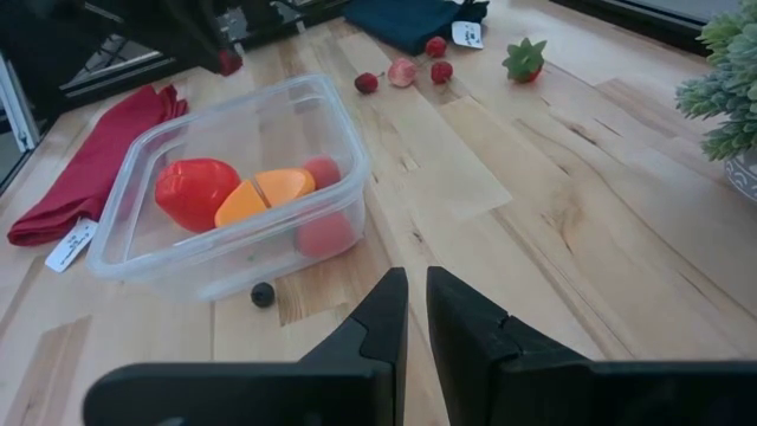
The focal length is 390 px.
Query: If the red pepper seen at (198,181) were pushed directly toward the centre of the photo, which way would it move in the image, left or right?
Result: right
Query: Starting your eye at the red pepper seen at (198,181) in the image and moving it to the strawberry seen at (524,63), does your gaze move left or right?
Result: right
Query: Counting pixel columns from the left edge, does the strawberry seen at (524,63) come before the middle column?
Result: no
